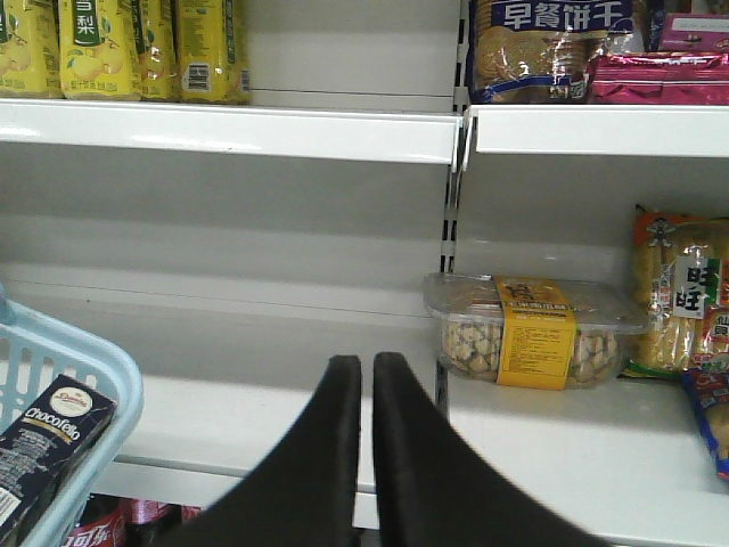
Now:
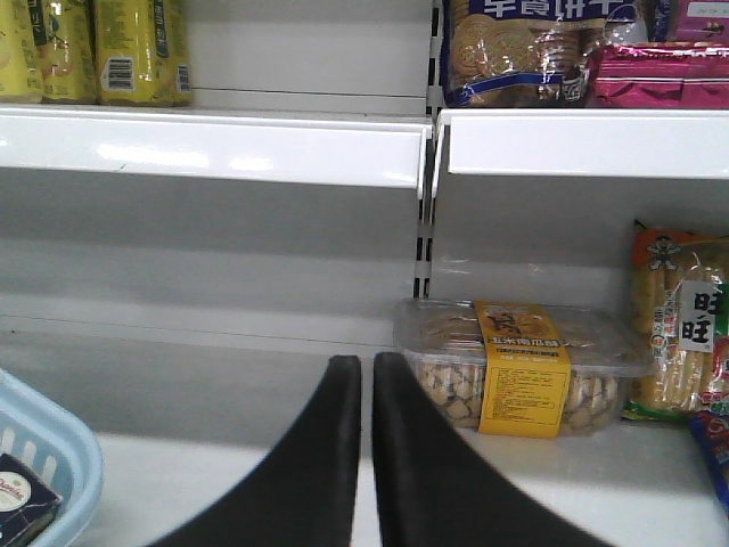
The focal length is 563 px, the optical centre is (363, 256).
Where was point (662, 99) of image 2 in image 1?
[646, 98]
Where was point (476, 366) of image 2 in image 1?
[495, 325]
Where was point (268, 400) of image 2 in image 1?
[314, 357]
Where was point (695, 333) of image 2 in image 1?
[687, 302]
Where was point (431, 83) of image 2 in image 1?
[457, 85]
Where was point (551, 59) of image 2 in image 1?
[561, 64]
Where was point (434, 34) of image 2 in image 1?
[460, 42]
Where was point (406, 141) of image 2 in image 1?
[442, 129]
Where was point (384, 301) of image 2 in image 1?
[413, 276]
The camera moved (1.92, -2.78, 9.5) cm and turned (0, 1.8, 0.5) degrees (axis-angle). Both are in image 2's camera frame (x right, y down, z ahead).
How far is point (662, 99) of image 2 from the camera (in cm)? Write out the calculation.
Match in image 1: (646, 98)
Lens distortion: small
With the camera's turn undone = (646, 98) rotated by (0, -1.8, -0.5) degrees = (623, 98)
Disparity in x = 623 - 662 = -39 px
Pixels from centre = 623 - 363 = 260 px
Depth = (focal length * move right - pixels from centre * move ahead) / disparity = (563 * 1.92 - 260 * 9.5) / (-39) = (1080.96 - 2470) / (-39) = -1389.04 / (-39) = 35.6 cm
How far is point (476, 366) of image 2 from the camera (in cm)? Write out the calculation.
Match in image 1: (495, 325)
Lens distortion: small
With the camera's turn undone = (495, 325) rotated by (0, -1.8, -0.5) degrees = (477, 323)
Disparity in y = 323 - 366 = -43 px
Pixels from centre = 323 - 256 = 67 px
Depth = (focal length * move down - pixels from centre * move ahead) / disparity = (563 * (-2.78) - 67 * 9.5) / (-43) = (-1565.14 - 636.5) / (-43) = -2201.64 / (-43) = 51.2 cm
